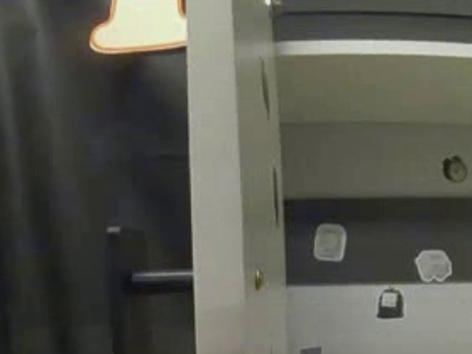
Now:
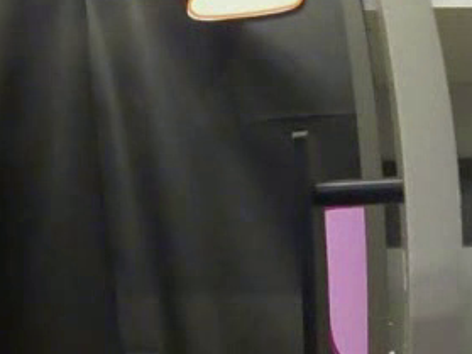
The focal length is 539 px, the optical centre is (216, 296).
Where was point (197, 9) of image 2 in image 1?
[99, 41]
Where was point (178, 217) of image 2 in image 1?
[71, 250]
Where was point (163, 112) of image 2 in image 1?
[60, 145]
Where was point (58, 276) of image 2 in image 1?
out of view
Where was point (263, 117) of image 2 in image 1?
[156, 153]
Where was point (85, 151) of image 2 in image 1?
out of view
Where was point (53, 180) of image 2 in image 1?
out of view
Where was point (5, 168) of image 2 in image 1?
out of view
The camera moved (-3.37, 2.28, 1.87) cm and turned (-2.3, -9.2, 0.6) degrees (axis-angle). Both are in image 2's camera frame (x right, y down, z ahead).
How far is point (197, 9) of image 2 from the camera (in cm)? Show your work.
Same point in image 1: (99, 41)
Lens distortion: too large to triangulate
Depth by eye ≈ 71.3 cm
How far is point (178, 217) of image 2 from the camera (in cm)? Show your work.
Same point in image 1: (71, 250)
Lens distortion: too large to triangulate
Depth by eye ≈ 78.9 cm
